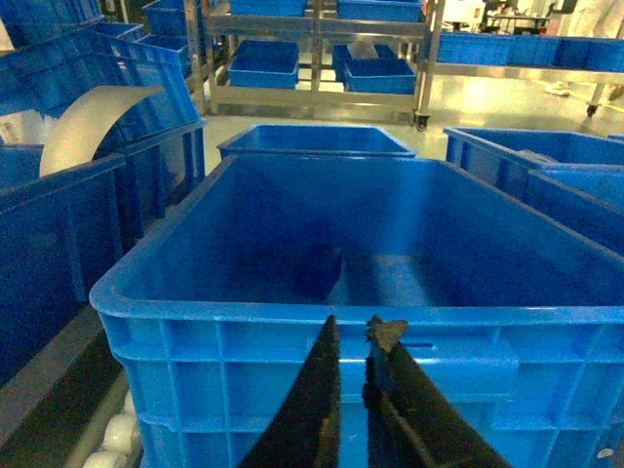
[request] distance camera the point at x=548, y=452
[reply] Estimated at 22.8 centimeters.
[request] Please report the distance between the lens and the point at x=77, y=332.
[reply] 39.1 centimeters or so.
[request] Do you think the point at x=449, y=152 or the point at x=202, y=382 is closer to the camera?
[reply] The closer one is the point at x=202, y=382.
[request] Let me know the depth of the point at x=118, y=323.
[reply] The camera is 18.4 centimeters from the point at x=118, y=323.
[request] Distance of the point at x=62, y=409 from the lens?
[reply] 32.1 centimeters or so.
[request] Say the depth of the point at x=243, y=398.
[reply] I'd say 20.5 centimeters.
